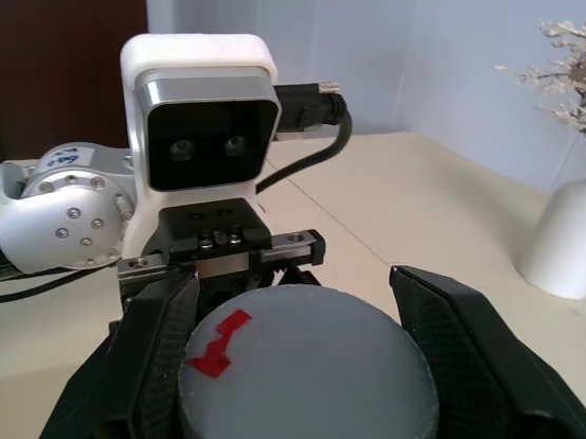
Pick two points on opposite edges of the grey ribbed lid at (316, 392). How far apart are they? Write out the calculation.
True size ≈ 4.6 cm
Edges: (179, 392), (436, 392)
Size in pixels = 436 - 179 = 257 px
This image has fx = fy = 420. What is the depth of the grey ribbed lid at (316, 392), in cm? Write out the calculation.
Depth = focal length · true size / size in pixels = 420 · 4.6 / 257 = 7.5 cm
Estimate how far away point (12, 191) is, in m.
0.206
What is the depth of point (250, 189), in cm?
17.2
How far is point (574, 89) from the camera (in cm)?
37.3
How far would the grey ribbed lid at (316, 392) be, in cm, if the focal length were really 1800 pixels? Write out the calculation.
Depth = focal length · true size / size in pixels = 1800 · 4.6 / 257 = 32.2 cm
